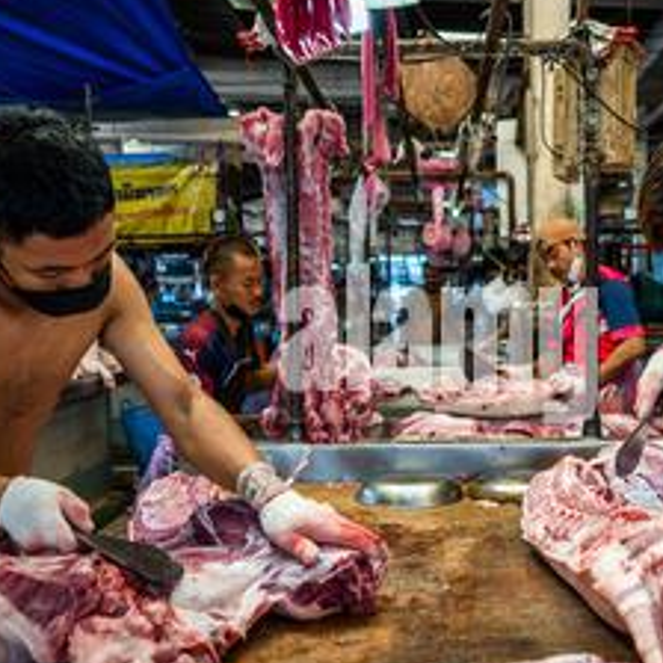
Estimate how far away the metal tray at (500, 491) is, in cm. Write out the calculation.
Edges: (465, 490), (526, 490)
Real span ≈ 23.5 cm
Span in the image = 526 - 465 = 61 px
Focal length ≈ 890 px
Distance from the camera = focal length * real span / span in the image = 890 * 23.5 / 61 = 342.9 cm
